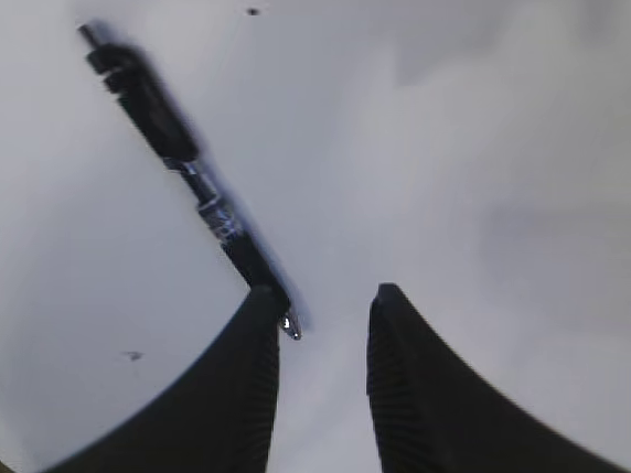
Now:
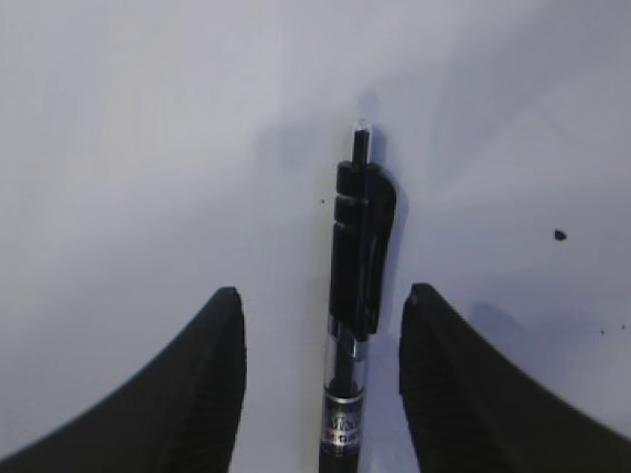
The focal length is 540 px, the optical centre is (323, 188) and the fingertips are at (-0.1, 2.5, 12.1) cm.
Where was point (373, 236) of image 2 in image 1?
[141, 87]
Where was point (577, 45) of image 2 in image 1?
out of view
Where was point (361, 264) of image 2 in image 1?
[148, 111]
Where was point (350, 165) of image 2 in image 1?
[93, 52]
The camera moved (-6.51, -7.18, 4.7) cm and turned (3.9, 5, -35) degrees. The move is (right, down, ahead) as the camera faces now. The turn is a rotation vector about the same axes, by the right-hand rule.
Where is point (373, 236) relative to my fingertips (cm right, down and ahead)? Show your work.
Match in image 1: (141, 87)
Lens distortion: small
Without the rotation = (141, 87) rotated by (-3.9, -5, 35) degrees = (176, 20)
Shift in y = 20 - 236 = -216 px
Pixels from centre = 20 - 188 = -168 px
Depth = (focal length * move down - pixels from centre * move ahead) / shift = (540 * (-7.18) - (-168) * 4.7) / (-216) = (-3877.2 - (-789.6)) / (-216) = -3087.6 / (-216) = 14.3 cm
Right of the camera = (x - centre x) * depth / focal length = (373 - 323) * 14.3 / 540 = 1.3 cm
Down from the camera = (y - centre y) * depth / focal length = (236 - 188) * 14.3 / 540 = 1.3 cm
From the fingertips = (right, down, depth) - fingertips = (1.3, 1.3, 14.3) - (-0.1, 2.5, 12.1) = (1.4, -1.2, 2.2) cm
Would closing now pinch that exact spot? no
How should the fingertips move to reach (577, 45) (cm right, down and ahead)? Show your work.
Match in image 1: out of view, so can't triangulate
Estimated depth: about 13.4 cm
Right of the camera = (x - centre x) * depth / focal length = (577 - 323) * 13.4 / 540 = 6.3 cm
Down from the camera = (y - centre y) * depth / focal length = (45 - 188) * 13.4 / 540 = -3.5 cm
From the fingertips = (right, down, depth) - fingertips = (6.3, -3.5, 13.4) - (-0.1, 2.5, 12.1) = (6.4, -6.0, 1.3) cm
Would closing now pinch that exact spot? no
